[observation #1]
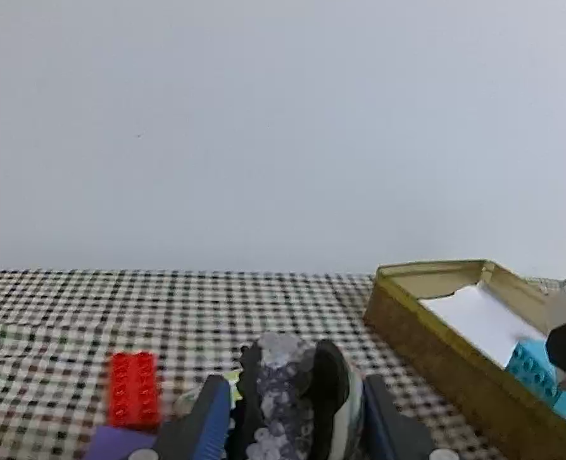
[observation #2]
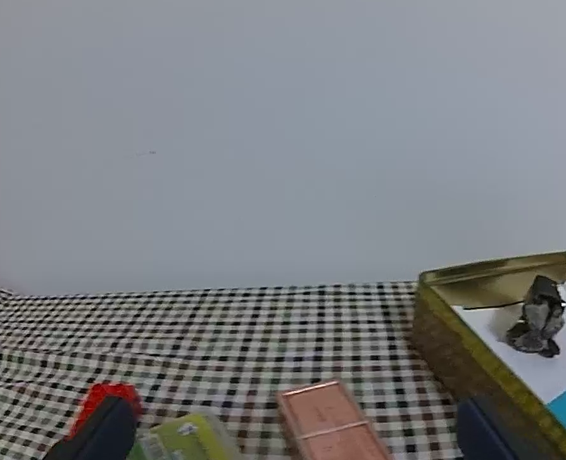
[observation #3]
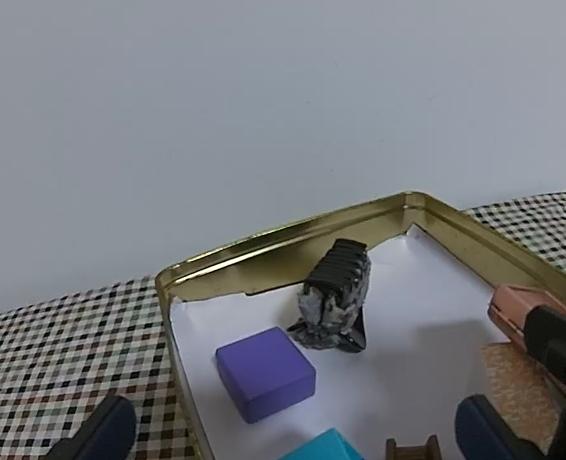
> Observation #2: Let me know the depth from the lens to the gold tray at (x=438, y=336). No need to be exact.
0.22 meters
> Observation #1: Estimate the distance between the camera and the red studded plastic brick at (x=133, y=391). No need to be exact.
0.20 meters
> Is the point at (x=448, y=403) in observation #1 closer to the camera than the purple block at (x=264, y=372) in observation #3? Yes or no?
no
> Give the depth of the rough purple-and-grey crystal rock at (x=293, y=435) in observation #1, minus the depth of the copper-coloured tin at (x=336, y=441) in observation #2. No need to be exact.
-0.07 meters
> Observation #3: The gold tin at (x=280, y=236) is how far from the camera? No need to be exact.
0.25 meters
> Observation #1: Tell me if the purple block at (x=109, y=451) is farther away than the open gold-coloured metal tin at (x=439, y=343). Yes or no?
no
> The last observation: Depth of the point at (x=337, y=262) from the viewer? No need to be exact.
0.21 meters
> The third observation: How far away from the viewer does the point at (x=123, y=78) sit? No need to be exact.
0.25 meters
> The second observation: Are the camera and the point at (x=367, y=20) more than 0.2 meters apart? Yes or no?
yes
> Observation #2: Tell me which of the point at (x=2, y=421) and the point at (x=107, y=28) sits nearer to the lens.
the point at (x=2, y=421)
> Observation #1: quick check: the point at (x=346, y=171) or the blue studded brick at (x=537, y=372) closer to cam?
the blue studded brick at (x=537, y=372)
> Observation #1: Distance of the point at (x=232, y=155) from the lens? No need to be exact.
0.37 meters
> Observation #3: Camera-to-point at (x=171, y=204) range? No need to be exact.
0.30 meters
